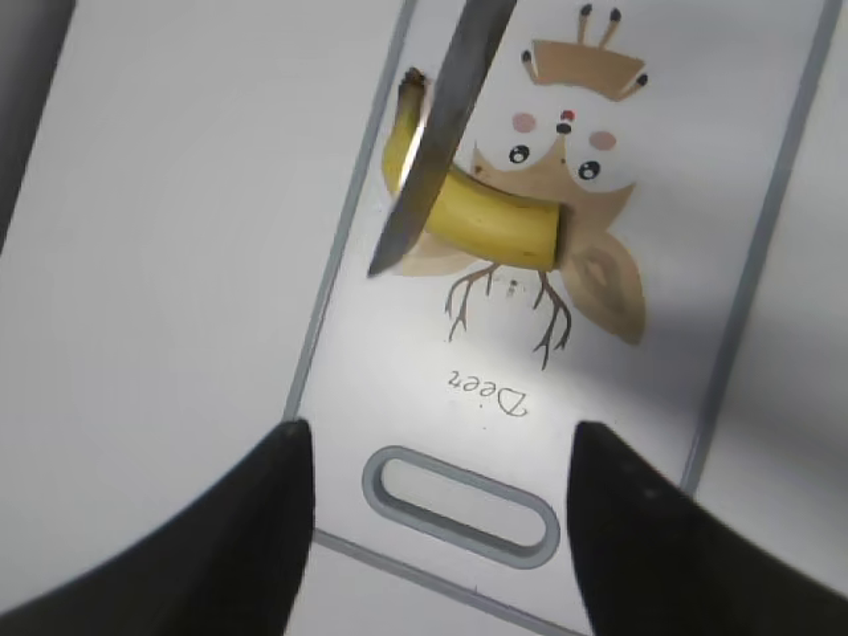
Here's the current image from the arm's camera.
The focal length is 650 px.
Tell me whether the banana near (498, 227) is left or right of the end effector. Return JSON. -> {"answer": "right"}
Find the distance between the banana near (498, 227) and the camera. Measure in inches. Return JSON. -> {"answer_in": 12.2}
